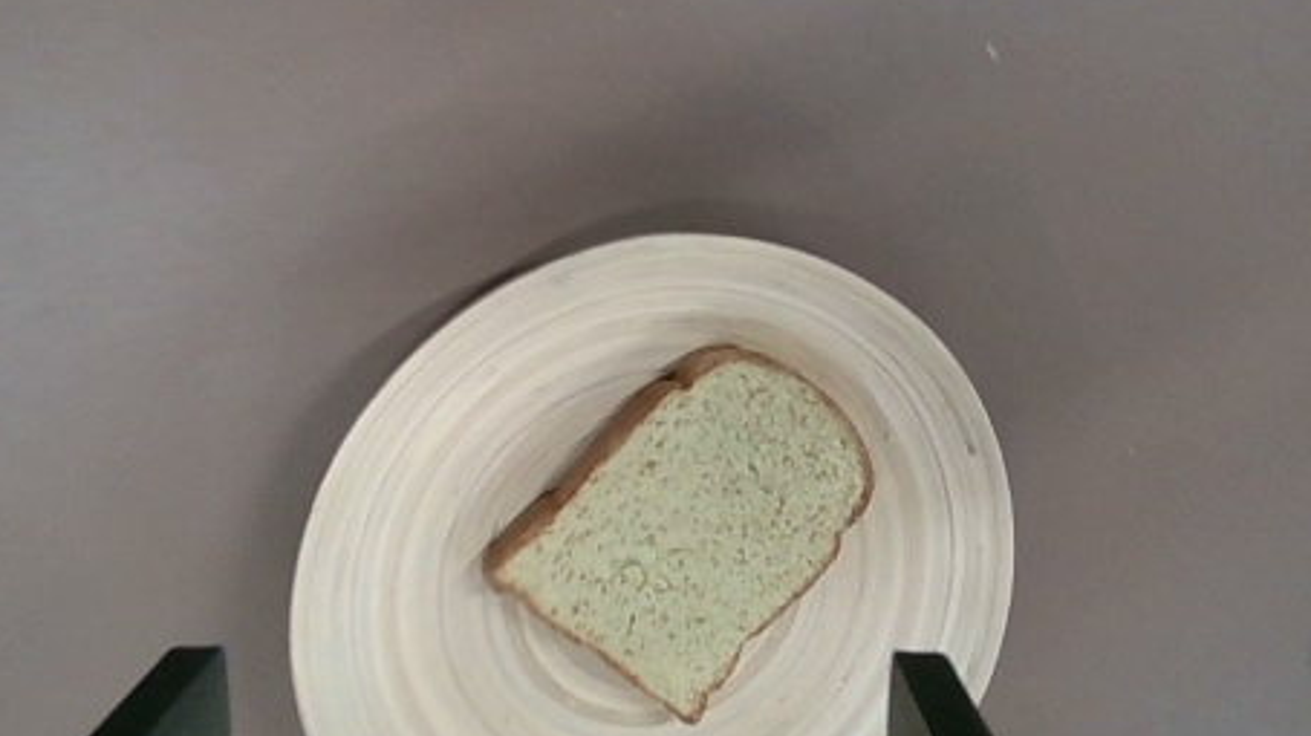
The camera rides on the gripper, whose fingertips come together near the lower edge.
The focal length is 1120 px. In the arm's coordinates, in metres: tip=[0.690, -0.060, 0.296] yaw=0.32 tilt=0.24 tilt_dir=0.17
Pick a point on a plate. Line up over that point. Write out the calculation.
Plate: pixel (423, 691)
Going straight down, the gripper lands at: (437, 376)
Gap right in the image ~ -0.010 m
Gap up in the image ~ -0.133 m
Image right, in the arm's axes = (cos(yaw), sin(yaw)) = (cos(0.32), sin(0.32)) = (0.949, 0.315)
Image up, in the arm's axes = (-sin(yaw), cos(yaw)) = (-0.315, 0.949)
Move = gap right * image right + gap up * image up = -0.010 * (0.949, 0.315) + (-0.133) * (-0.315, 0.949) = (0.032, -0.129) m
New position = tip + move = (0.690, -0.060) + (0.032, -0.129) = (0.722, -0.189) m
Distance to move = sqrt(0.032**2 + (-0.129)**2) = 0.133 m
Lined up before moving (within 0.02 m)? 0.133 >= 0.02, so no
